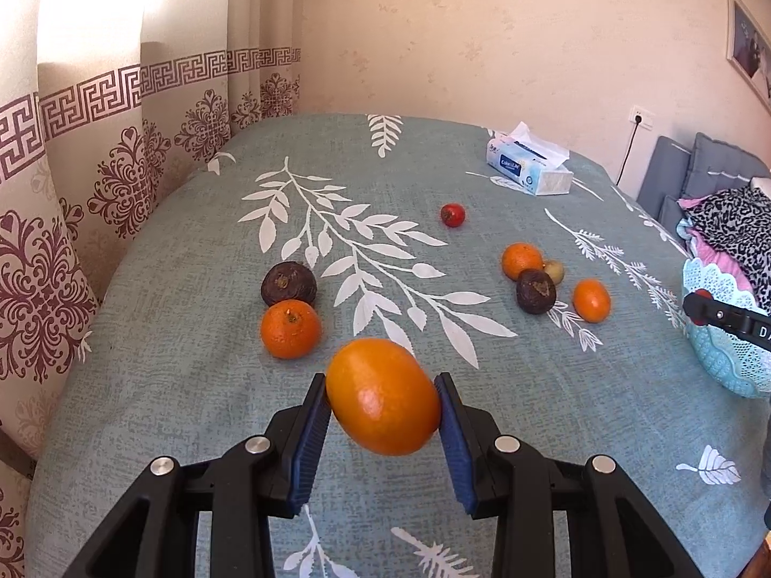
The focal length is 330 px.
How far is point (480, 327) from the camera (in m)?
0.25
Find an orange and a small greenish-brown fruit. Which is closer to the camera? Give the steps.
Orange: at (384, 399), depth ≈ 9.6 cm
Small greenish-brown fruit: at (553, 269), depth ≈ 27.8 cm
Depths: 9.6 < 27.8
Closer: orange
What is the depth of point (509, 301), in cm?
27.1
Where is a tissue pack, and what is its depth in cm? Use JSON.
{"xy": [524, 165], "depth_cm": 43.3}
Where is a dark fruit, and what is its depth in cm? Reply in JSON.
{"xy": [288, 281], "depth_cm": 23.1}
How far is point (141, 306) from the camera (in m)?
0.20
